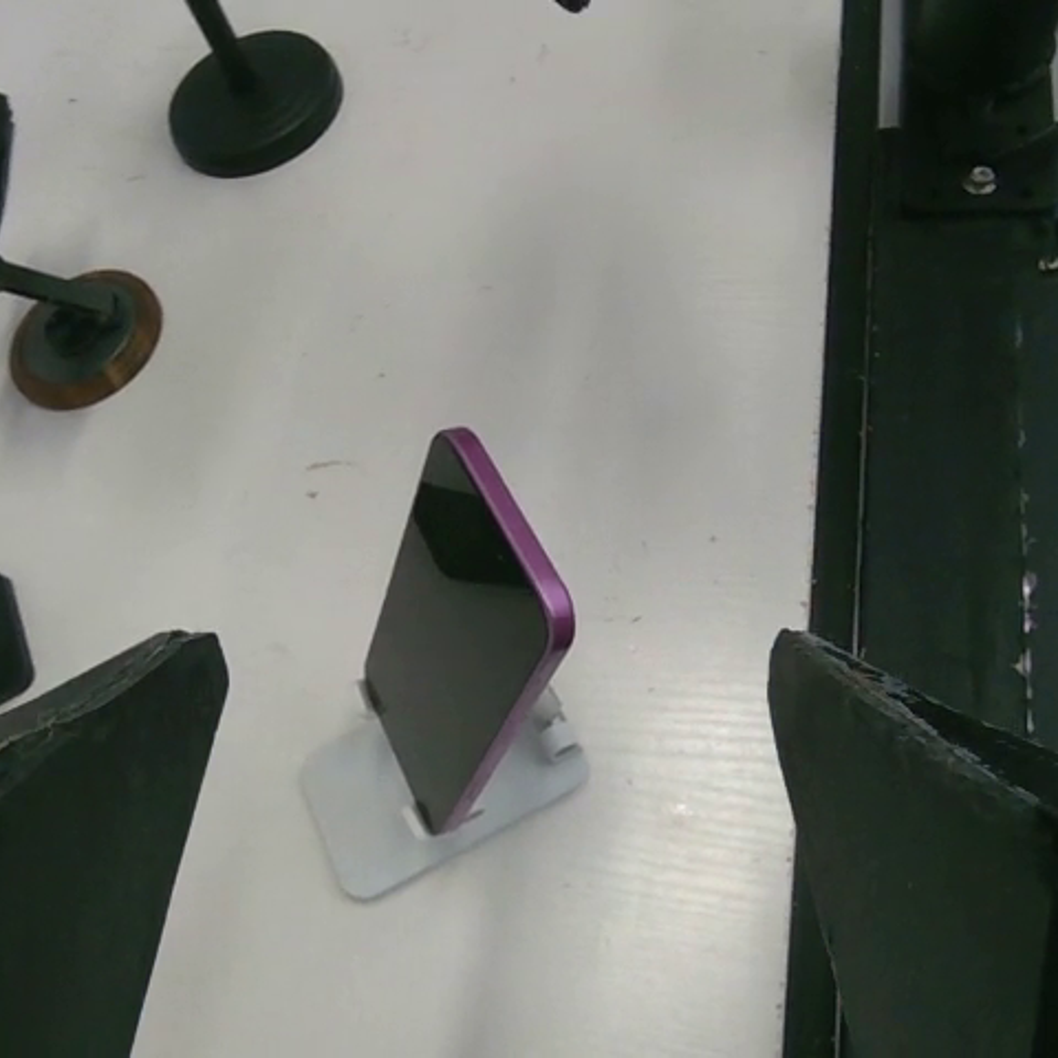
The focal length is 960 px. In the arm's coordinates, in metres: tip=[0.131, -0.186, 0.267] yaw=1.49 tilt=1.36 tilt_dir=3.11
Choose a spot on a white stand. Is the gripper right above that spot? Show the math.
White stand: pixel (384, 849)
Spot straight below the gripper: (628, 882)
Error right in the image ≈ -0.097 m
Error up in the image ≈ 0.014 m
Image right, in the arm's axes = (cos(yaw), sin(yaw)) = (cos(1.49), sin(1.49)) = (0.081, 0.997)
Image up, in the arm's axes = (-sin(yaw), cos(yaw)) = (-0.997, 0.081)
Move = error right * image right + error up * image up = -0.097 * (0.081, 0.997) + 0.014 * (-0.997, 0.081) = (-0.022, -0.096) m
Goal = tip + move = (0.131, -0.186) + (-0.022, -0.096) = (0.109, -0.282) m
Length of the move = sqrt((-0.022)^2 + (-0.096)^2) = 0.098 m
Lined up (within 0.02 m)? 0.098 >= 0.02, so no
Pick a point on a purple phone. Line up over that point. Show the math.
Purple phone: pixel (474, 629)
Spot straight below the gripper: (628, 882)
Error right in the image ≈ -0.027 m
Error up in the image ≈ 0.049 m
Image right, in the arm's axes = (cos(yaw), sin(yaw)) = (cos(1.49), sin(1.49)) = (0.081, 0.997)
Image up, in the arm's axes = (-sin(yaw), cos(yaw)) = (-0.997, 0.081)
Move = error right * image right + error up * image up = -0.027 * (0.081, 0.997) + 0.049 * (-0.997, 0.081) = (-0.051, -0.023) m
Goal = tip + move = (0.131, -0.186) + (-0.051, -0.023) = (0.080, -0.209) m
Length of the move = sqrt((-0.051)^2 + (-0.023)^2) = 0.056 m
Already lined up (within 0.02 m)? 0.056 >= 0.02, so no
